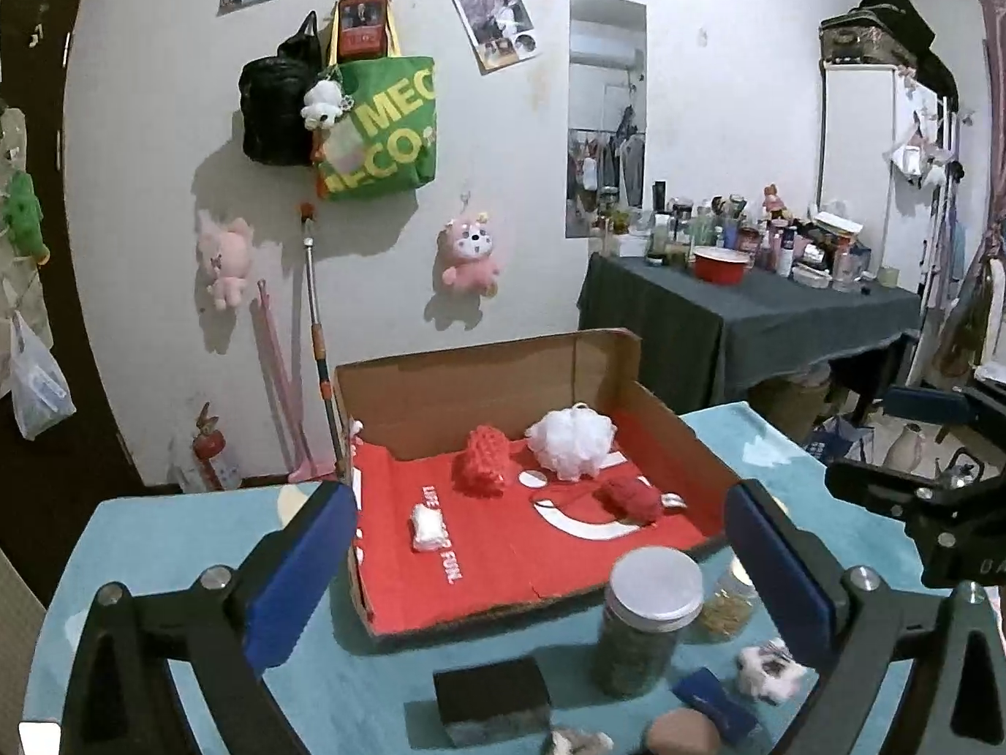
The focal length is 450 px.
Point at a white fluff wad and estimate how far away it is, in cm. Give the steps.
Position in the image: (572, 440)
Edge pixels: (537, 422), (603, 459)
Size in pixels = √((603 − 537)² + (459 − 422)²) = 76 px
True size ≈ 8.4 cm
Distance = focal length × true size / size in pixels = 450 × 8.4 / 76 = 49.7 cm
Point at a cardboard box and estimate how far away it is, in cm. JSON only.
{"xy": [418, 404], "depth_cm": 49.0}
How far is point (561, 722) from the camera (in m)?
0.238
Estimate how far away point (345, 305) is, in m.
1.267
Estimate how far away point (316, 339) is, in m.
1.107
